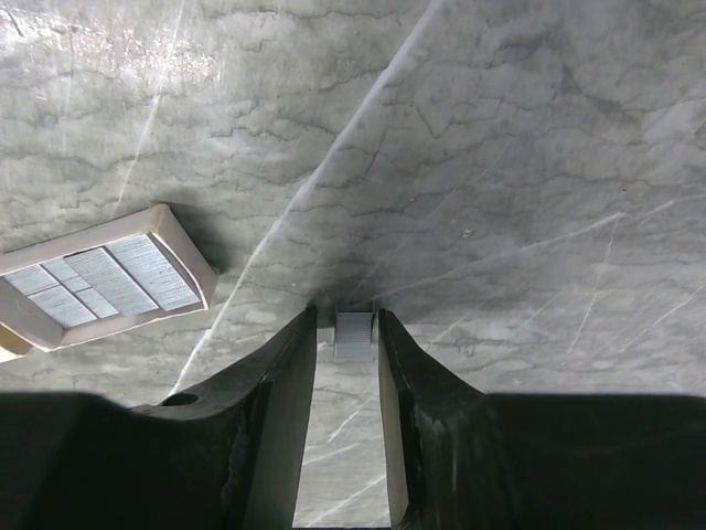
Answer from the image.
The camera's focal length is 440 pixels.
gripper aperture needed for the short grey metal staple strip? Answer in metres. Answer in a sentence.
The width across the short grey metal staple strip works out to 0.013 m.
Depth comparison between the tray and the short grey metal staple strip: which is farther? Answer in a sentence.
Comparing the tray with the short grey metal staple strip, the object at greater depth is the short grey metal staple strip.
